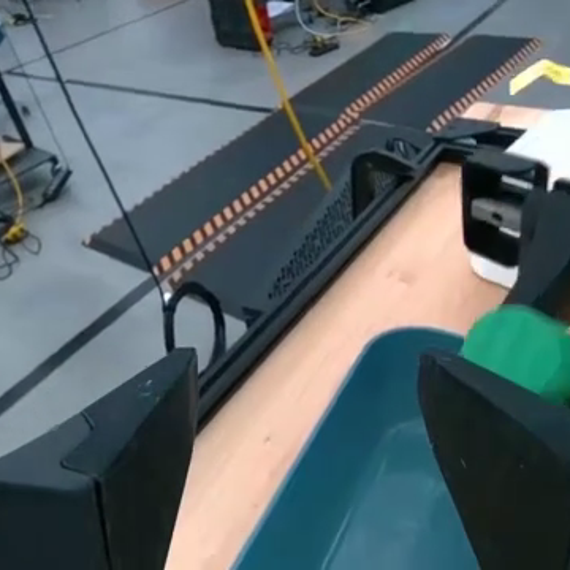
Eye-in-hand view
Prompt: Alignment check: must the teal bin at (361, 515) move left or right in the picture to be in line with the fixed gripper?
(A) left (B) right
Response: A

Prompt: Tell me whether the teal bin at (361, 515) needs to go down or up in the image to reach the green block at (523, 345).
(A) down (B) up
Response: B

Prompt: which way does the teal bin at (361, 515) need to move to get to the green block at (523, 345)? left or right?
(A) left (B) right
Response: B

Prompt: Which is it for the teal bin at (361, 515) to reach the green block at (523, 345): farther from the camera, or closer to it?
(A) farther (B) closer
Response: B

